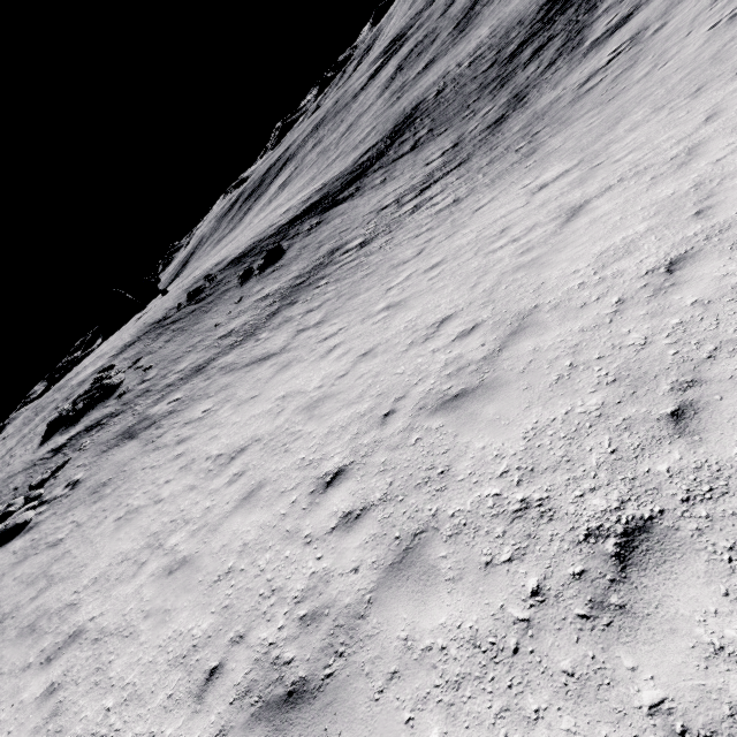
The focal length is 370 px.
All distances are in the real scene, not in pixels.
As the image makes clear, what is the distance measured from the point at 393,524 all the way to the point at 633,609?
2.56 m

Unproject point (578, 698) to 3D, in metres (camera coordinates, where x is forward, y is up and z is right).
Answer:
(2.47, -2.21, 1.41)

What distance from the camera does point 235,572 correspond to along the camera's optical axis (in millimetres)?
5641

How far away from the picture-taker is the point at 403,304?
1078cm

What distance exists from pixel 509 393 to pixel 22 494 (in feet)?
68.1

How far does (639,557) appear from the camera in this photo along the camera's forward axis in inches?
112

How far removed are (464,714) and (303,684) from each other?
1769 millimetres

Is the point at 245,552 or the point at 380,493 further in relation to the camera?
the point at 245,552

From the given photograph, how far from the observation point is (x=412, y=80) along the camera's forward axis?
4494 cm

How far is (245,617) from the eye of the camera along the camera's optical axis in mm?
4824

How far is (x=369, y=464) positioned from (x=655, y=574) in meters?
3.77

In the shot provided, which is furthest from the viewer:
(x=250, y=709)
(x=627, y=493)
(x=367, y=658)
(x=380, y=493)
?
(x=380, y=493)

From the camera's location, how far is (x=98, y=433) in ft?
58.0

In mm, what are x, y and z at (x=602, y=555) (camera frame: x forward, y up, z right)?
(3014, -1530, 1917)

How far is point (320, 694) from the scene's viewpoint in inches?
139

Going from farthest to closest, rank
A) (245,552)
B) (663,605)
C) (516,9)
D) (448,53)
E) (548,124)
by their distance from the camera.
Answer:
(448,53)
(516,9)
(548,124)
(245,552)
(663,605)

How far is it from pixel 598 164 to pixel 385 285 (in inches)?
279

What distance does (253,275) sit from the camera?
2802 cm

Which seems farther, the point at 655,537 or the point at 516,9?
the point at 516,9

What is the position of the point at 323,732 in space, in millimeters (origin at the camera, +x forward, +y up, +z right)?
(3275, -3240, -404)

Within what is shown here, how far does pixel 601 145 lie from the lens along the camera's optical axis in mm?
10992

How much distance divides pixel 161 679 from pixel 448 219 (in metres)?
16.1

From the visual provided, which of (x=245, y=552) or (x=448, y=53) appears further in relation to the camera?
(x=448, y=53)
